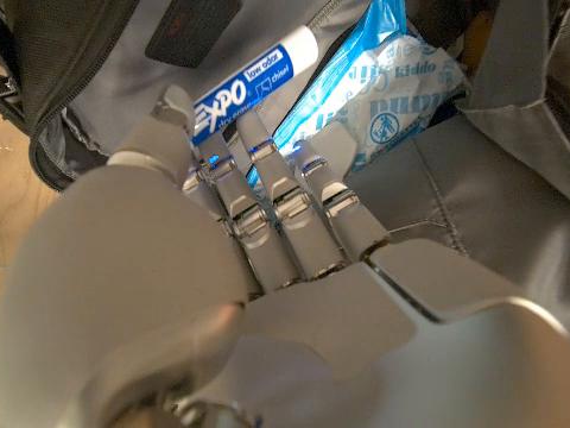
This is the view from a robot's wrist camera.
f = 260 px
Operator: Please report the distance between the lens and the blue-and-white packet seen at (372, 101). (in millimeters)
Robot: 271 millimeters
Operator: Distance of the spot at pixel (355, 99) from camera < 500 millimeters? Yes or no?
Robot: yes
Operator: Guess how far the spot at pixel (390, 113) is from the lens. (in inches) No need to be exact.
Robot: 11 inches
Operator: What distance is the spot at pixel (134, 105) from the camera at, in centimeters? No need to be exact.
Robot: 19 centimeters
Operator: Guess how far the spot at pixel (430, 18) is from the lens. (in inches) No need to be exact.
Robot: 9 inches
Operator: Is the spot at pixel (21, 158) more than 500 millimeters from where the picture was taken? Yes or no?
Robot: no
